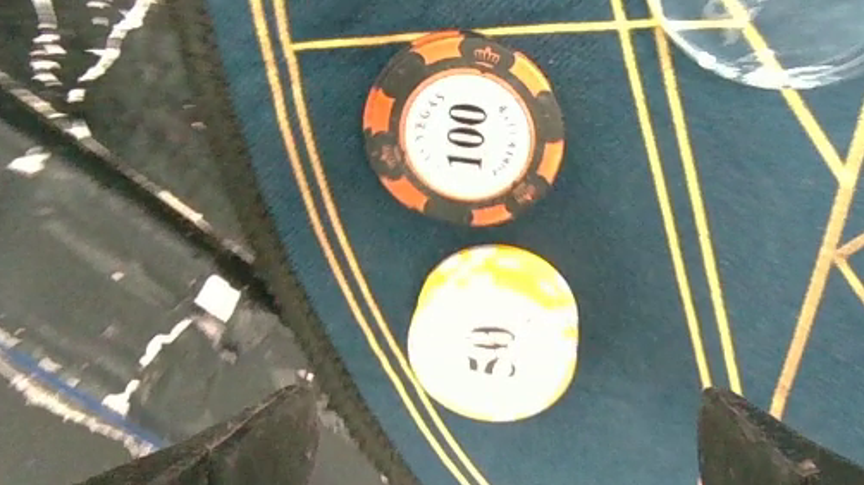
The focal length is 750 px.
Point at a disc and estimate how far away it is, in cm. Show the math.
Location: (462, 110)
Edges: (369, 97), (560, 161)
Apparent size = sqrt((560 - 369)^2 + (161 - 97)^2) = 201 px
True size: about 4.1 cm
Depth = focal length * true size / apparent size = 750 * 4.1 / 201 = 15.3 cm
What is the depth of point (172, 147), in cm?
17.4
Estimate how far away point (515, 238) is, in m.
0.177
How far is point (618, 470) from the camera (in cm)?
21.3
